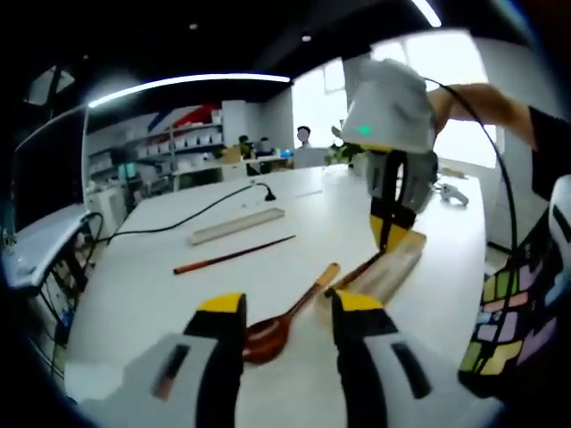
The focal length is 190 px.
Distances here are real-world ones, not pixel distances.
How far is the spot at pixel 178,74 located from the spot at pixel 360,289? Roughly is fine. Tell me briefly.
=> Looks like 432 cm.
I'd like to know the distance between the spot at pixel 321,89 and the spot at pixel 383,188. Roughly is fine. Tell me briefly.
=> 392 cm or so.
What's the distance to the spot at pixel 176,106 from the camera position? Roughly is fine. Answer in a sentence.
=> I'd estimate 375 cm.
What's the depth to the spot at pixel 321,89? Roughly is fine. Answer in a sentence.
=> That's 318 cm.
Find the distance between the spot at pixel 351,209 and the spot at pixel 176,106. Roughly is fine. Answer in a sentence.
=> I'd say 543 cm.
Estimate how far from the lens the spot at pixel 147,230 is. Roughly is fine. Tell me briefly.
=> Approximately 39 cm.
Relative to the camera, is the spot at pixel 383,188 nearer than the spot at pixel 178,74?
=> yep
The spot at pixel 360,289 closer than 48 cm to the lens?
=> yep
